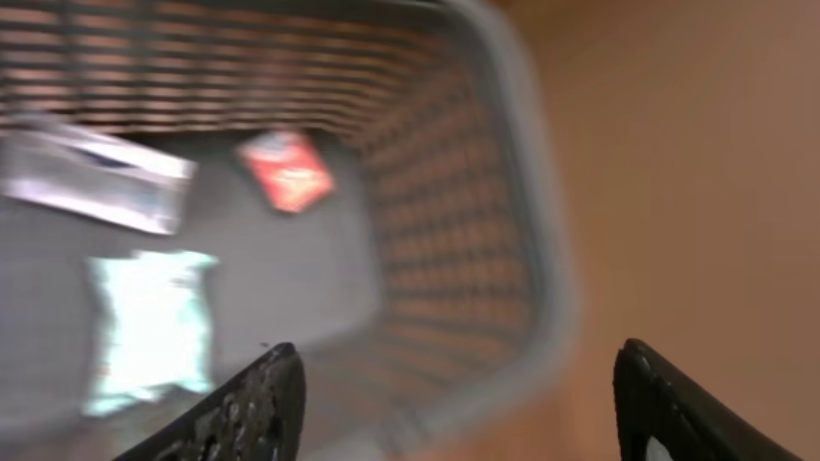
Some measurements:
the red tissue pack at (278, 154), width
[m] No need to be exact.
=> About 0.06 m
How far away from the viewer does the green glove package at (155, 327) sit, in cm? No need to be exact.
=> About 40 cm
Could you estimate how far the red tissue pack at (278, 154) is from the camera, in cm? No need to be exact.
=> About 48 cm
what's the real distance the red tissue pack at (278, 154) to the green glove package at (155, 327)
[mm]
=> About 190 mm
